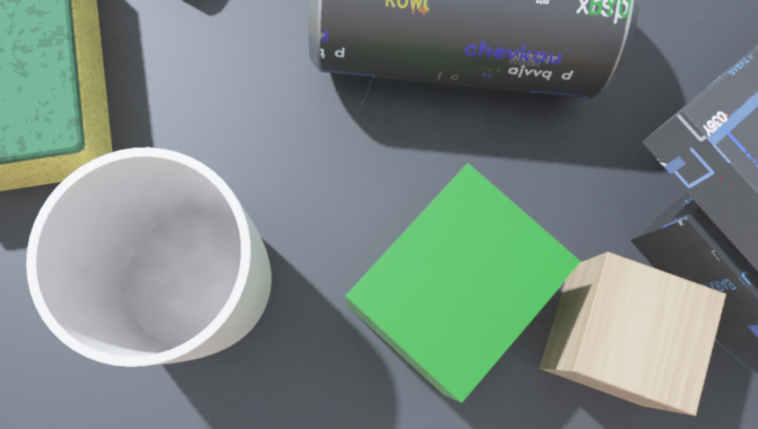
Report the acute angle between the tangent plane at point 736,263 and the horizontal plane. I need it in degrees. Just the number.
0

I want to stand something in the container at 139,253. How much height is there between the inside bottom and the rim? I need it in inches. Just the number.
3.0

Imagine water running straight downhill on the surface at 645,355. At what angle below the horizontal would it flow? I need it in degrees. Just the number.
0

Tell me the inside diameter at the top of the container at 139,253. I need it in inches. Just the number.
2.4

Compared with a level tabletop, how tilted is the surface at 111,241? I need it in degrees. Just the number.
88

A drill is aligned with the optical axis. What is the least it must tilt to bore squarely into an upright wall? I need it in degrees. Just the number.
78

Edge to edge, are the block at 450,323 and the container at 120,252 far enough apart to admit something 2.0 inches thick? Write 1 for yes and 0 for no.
0

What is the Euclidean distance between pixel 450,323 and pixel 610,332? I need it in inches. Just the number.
2.3

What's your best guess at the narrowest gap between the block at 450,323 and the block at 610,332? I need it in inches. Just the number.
0.4

